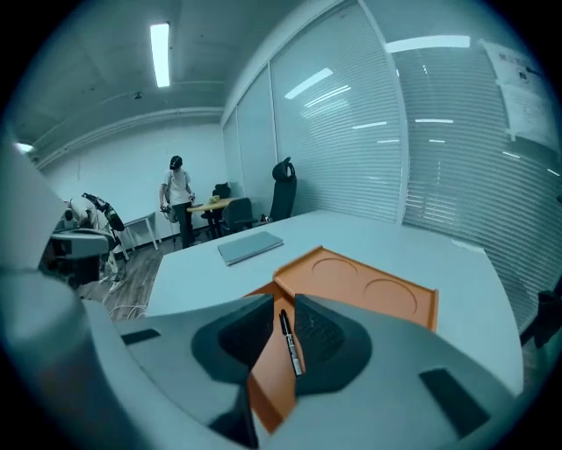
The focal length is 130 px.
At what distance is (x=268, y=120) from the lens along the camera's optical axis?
48.20 inches

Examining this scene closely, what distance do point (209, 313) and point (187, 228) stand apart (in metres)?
2.72

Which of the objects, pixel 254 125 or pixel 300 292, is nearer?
pixel 300 292

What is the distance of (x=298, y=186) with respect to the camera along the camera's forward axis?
1163mm

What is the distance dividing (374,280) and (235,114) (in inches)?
110.15

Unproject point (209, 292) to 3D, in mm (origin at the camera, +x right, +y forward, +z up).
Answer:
(-181, 285, -160)

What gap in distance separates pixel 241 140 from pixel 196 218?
2.11 meters

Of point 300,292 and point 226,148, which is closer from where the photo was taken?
point 300,292

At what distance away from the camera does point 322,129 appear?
0.79 m

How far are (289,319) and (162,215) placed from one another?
3.65 meters

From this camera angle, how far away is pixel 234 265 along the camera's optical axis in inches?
15.27

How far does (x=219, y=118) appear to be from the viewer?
8.390 ft

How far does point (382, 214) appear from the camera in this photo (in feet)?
2.12

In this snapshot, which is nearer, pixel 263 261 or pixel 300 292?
pixel 300 292

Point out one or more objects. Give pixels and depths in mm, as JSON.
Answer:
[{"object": "black pen", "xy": [290, 342], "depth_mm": 163}]

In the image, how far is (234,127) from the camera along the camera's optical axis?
1.99 meters

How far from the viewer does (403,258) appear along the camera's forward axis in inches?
12.89

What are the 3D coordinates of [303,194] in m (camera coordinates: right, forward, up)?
(0.181, 1.134, 0.286)
